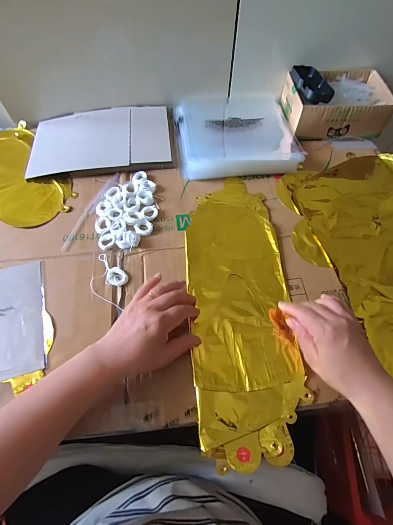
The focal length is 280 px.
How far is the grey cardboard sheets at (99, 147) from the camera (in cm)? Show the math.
Endpoints: (30, 151), (169, 134)
Physical size: about 27.5 cm
Apparent size = sqrt((169 - 30)^2 + (151 - 134)^2) = 140 px
Distance from the camera = focal length * physical size / apparent size = 280 * 27.5 / 140 = 55.0 cm
